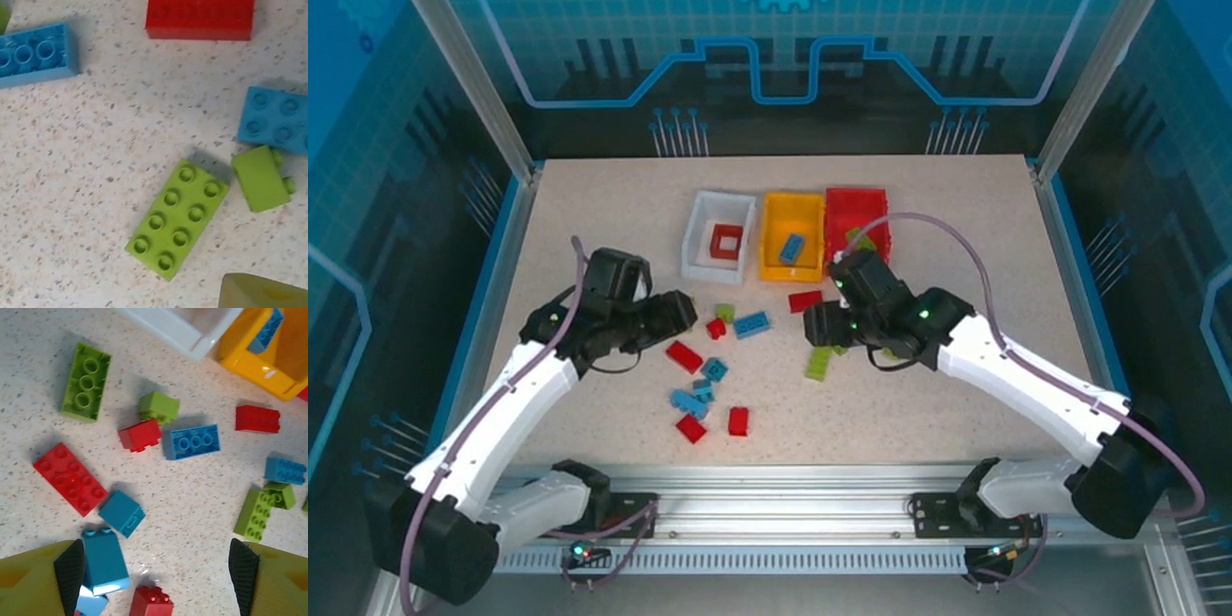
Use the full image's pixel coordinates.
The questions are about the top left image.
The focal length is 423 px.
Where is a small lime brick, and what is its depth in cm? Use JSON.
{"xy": [260, 178], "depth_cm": 21.8}
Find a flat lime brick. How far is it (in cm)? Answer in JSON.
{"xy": [177, 217], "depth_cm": 24.0}
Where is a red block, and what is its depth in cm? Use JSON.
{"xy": [199, 9], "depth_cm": 25.3}
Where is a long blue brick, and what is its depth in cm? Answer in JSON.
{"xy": [305, 124], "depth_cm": 22.7}
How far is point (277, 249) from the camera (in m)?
0.240
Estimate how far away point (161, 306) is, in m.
0.253
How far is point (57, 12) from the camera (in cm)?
30.3
